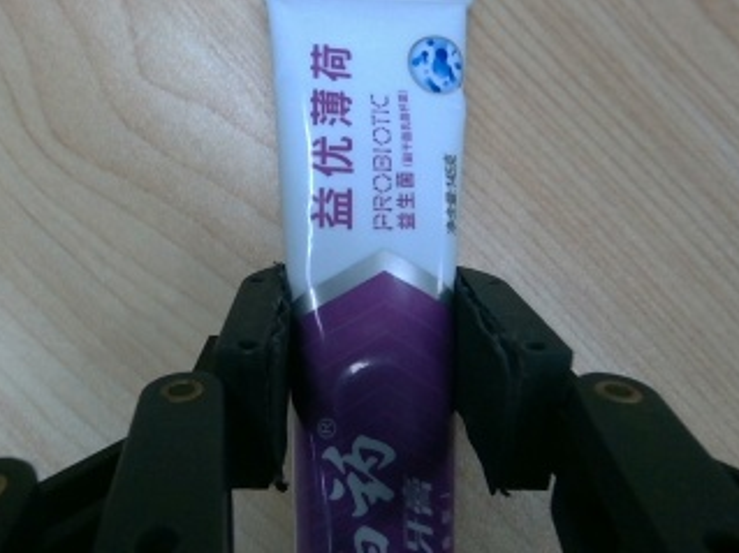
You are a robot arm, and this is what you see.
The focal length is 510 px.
So how far is the tube near (371,230) from the surface at (696,408)? Measure in cm. A rough figure will do. 9
So how far is the surface at (323,512) from the surface at (615,299)? Measure in cm. A rough figure will do. 8
What's the depth to the surface at (561,174)? Measure in cm. A rough figure will do. 12
ok so the tube near (371,230) and the surface at (696,408), which one is further away from the camera in this shot surface at (696,408)
